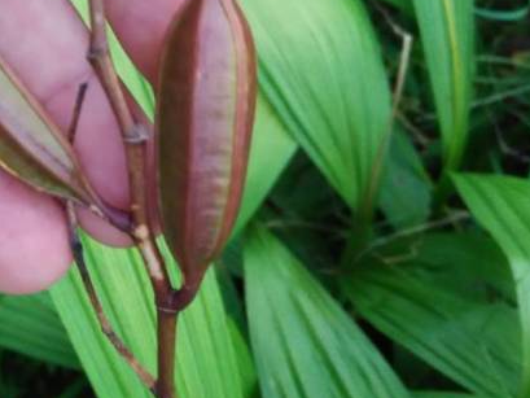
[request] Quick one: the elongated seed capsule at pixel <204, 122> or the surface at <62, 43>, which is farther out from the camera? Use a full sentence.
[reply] Of the surface at <62, 43> and the elongated seed capsule at pixel <204, 122>, the camera is farther from the surface at <62, 43>.
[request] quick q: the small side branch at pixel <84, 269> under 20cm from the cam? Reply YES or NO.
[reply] NO.
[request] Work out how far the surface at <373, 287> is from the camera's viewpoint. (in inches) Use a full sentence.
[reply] The surface at <373, 287> appears at a camera distance of 14.1in.
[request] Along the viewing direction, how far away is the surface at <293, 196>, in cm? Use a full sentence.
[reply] The distance between the lens and the surface at <293, 196> is 40.2cm.
